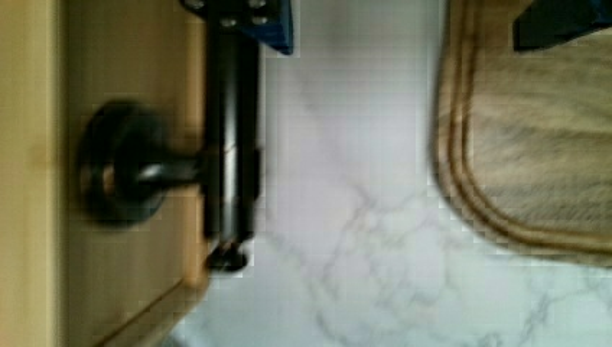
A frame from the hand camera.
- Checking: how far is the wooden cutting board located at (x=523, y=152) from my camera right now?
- 0.219m
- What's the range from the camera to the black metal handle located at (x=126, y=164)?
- 0.165m
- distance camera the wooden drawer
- 0.152m
